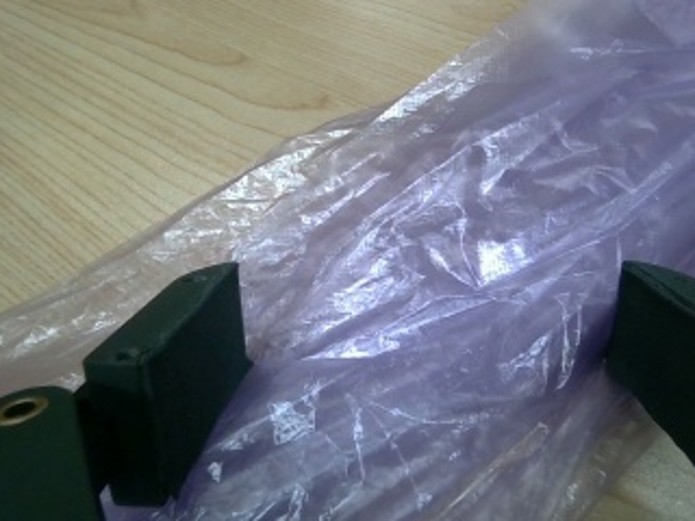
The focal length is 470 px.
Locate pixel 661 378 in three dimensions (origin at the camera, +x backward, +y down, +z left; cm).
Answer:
(-7.4, 2.0, -5.2)

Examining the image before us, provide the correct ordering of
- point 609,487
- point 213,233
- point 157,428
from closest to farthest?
point 157,428 → point 609,487 → point 213,233

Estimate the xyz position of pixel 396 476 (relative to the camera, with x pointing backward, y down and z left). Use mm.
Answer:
(-80, 37, -9)

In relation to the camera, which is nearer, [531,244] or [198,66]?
[531,244]

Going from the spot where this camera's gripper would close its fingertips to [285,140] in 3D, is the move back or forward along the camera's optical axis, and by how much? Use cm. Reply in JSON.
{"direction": "forward", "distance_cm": 2.2}

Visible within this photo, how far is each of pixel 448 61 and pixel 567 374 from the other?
100 millimetres

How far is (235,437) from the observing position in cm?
8.4

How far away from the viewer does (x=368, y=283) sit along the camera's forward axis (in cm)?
9.6

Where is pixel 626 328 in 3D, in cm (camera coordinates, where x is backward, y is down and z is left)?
(-8.1, 1.2, -5.1)

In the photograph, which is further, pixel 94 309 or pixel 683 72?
pixel 683 72

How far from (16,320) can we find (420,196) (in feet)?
0.298

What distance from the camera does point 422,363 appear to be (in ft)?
0.286

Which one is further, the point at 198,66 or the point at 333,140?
the point at 198,66

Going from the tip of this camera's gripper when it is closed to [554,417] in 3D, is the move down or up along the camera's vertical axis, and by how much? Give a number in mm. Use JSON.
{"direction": "down", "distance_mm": 20}

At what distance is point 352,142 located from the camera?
119 mm

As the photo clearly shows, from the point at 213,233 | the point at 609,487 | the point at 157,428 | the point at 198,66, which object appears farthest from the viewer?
the point at 198,66

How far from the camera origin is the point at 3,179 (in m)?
0.135

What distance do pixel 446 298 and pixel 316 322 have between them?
0.026m

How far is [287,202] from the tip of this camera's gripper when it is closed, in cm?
3.9

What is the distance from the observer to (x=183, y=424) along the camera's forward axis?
0.070 meters

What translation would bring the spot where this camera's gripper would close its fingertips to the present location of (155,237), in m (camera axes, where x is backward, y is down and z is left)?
(-0.009, -0.014, 0.066)

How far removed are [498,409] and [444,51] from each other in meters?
0.113

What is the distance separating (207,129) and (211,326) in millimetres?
79

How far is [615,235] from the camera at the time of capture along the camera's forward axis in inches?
3.72

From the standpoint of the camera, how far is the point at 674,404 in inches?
2.82

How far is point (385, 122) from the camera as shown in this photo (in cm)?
11.9

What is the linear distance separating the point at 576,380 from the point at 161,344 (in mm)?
72
